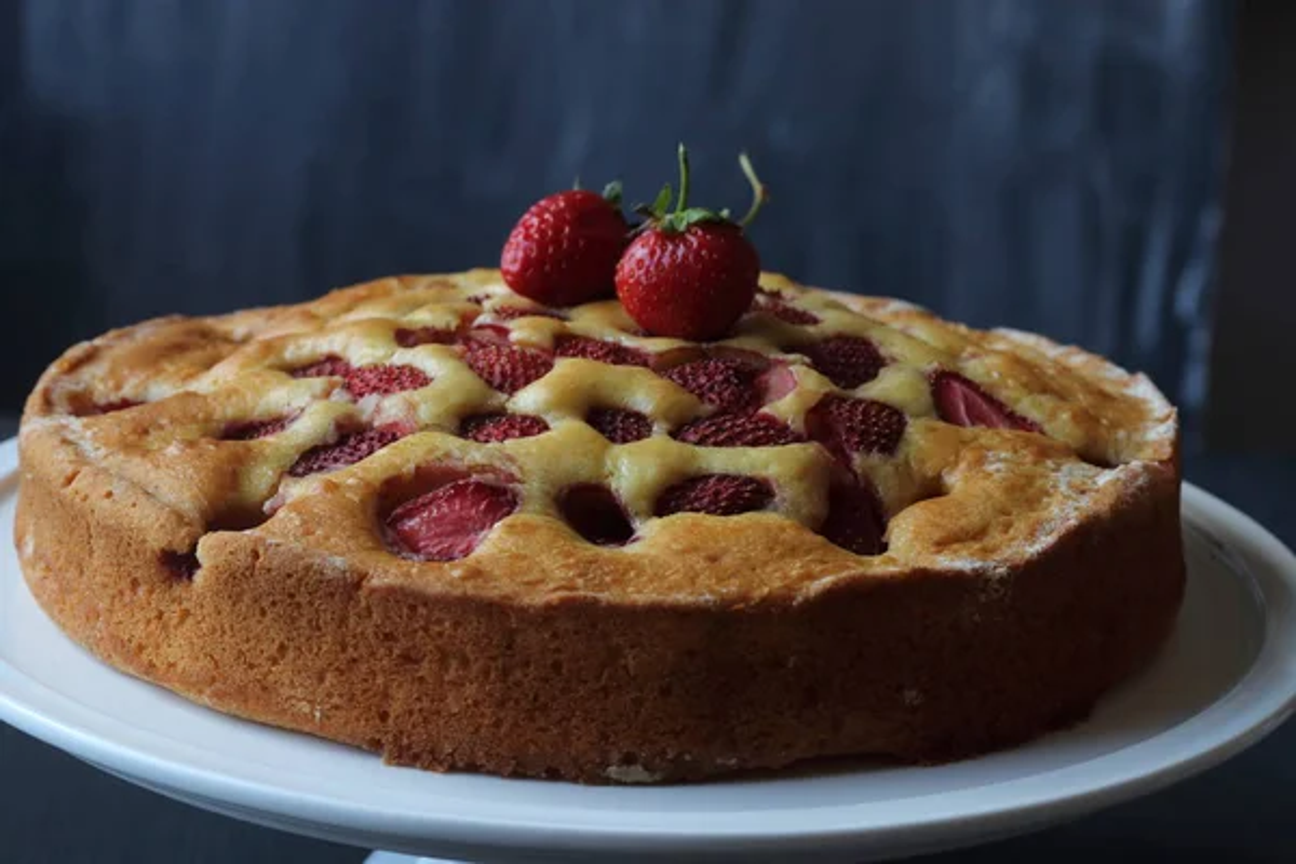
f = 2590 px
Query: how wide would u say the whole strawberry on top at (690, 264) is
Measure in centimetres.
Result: around 2.7 cm
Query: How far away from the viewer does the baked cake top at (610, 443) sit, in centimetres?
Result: around 49.6 cm
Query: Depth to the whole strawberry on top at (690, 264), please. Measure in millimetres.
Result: around 525 mm
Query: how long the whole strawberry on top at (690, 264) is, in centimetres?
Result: around 4.1 cm
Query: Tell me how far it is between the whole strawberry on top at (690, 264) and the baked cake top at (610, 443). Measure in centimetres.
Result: around 4.9 cm
